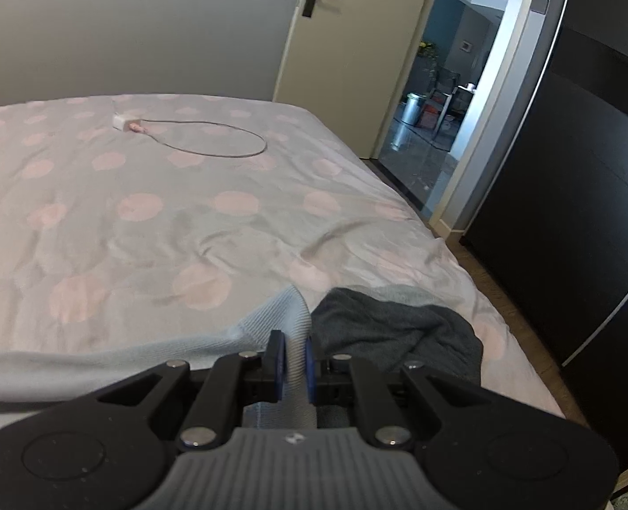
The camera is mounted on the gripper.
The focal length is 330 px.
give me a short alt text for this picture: a black gripper reaching toward crumpled clothes on a polka-dot bed beside an open door.
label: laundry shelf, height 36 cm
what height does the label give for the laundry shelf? the label gives a height of 36 cm.
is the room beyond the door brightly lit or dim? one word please dim
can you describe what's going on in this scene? a black gripper is held over a bed with a pale sheet covered in pink dots, with a light blue-grey cloth and a dark grey one lying in front of it. a white charger with a cable sits further back on the bed. past the bed there's an open door leading to another room, and a dark wardrobe stands on the right.
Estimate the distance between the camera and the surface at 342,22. The distance between the camera and the surface at 342,22 comes out to 1466 mm.
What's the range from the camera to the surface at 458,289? In camera coordinates, the surface at 458,289 has a depth of 489 mm.
